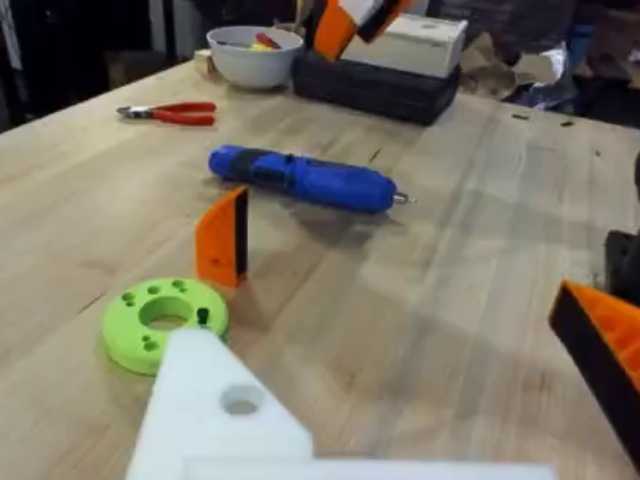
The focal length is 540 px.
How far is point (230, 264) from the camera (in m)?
0.437
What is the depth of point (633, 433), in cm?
15.2
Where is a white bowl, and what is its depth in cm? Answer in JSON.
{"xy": [255, 68], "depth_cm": 80.7}
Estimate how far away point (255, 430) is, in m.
0.119
